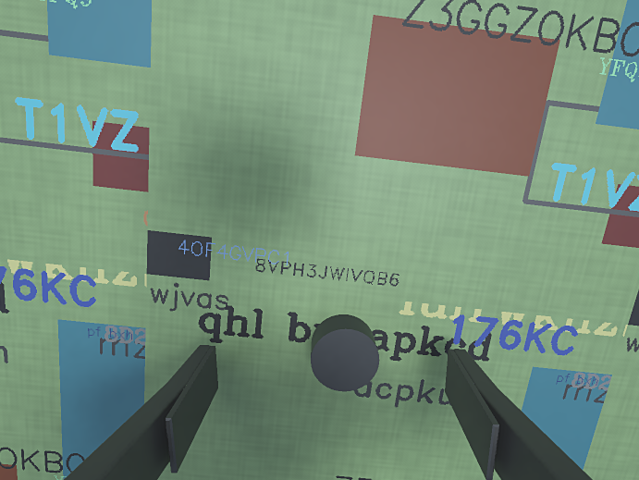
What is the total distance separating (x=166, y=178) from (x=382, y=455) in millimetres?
127

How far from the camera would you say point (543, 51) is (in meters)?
0.112

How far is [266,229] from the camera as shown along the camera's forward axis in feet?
0.403

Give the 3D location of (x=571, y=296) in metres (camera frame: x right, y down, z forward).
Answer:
(0.088, 0.020, 0.128)

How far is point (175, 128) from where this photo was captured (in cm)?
11.6

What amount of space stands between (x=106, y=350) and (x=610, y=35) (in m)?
0.193

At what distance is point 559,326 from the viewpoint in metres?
0.131

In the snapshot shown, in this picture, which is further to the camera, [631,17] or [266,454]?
[266,454]

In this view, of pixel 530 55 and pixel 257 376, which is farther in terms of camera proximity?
pixel 257 376

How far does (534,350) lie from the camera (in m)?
0.133

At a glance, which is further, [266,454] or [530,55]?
[266,454]

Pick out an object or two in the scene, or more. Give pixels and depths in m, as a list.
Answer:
- cap [344,353]: 0.120 m

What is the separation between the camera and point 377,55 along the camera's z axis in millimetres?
112

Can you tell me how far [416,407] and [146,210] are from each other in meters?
0.118

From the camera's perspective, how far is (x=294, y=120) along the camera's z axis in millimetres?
115

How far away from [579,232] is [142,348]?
0.155 m

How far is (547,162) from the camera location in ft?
0.389

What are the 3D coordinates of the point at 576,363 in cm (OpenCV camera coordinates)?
(9.3, 4.5, 13.4)
